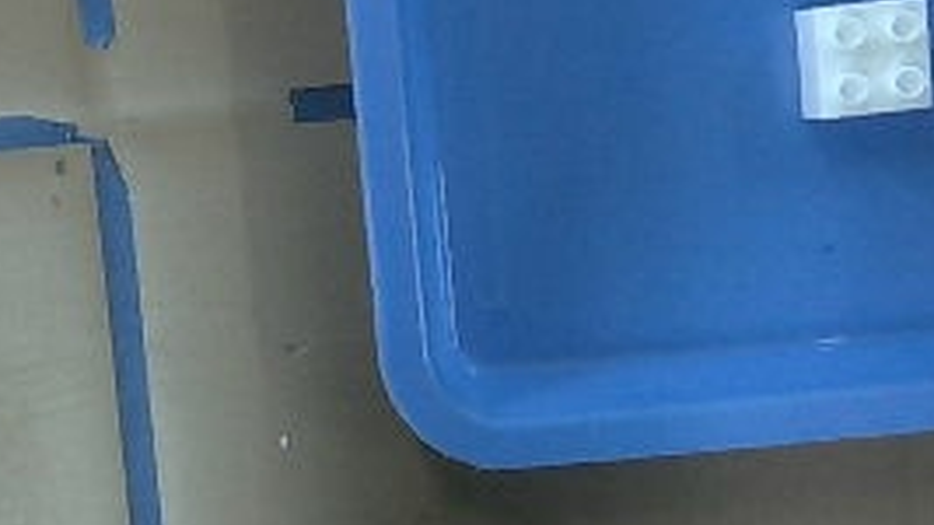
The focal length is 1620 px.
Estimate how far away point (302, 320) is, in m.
0.496
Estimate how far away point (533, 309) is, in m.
0.495
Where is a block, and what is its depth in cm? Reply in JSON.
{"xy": [865, 54], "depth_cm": 46.4}
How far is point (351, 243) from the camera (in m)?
0.493
